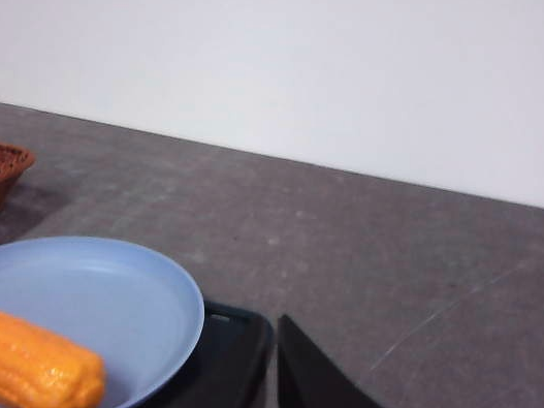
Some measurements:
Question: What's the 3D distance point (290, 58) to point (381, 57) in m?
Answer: ~0.131 m

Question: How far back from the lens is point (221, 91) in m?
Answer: ~0.741 m

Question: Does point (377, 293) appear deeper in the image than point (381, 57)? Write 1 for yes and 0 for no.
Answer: 0

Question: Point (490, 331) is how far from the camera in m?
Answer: ~0.411 m

